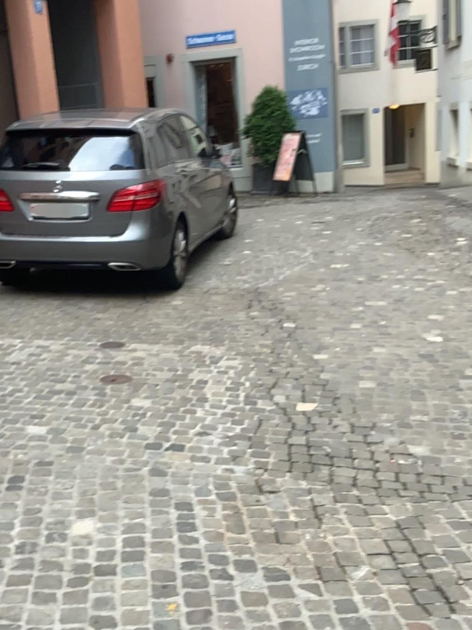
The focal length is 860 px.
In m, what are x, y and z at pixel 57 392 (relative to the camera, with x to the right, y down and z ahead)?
(-1.03, 0.45, 4.92)

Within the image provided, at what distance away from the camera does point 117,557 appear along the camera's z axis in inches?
123

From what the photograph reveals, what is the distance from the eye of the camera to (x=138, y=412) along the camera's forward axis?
4.63 m

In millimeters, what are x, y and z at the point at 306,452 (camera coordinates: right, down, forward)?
(344, 667, 4168)

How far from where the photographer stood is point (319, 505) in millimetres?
3631

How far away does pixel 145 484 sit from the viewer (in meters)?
3.77

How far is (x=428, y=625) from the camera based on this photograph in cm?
278

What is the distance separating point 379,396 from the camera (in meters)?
4.90

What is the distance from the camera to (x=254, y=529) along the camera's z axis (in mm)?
3395

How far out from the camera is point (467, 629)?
2.78 m

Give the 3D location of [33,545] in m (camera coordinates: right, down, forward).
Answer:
(-0.76, 0.87, 3.19)

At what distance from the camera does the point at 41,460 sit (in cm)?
398
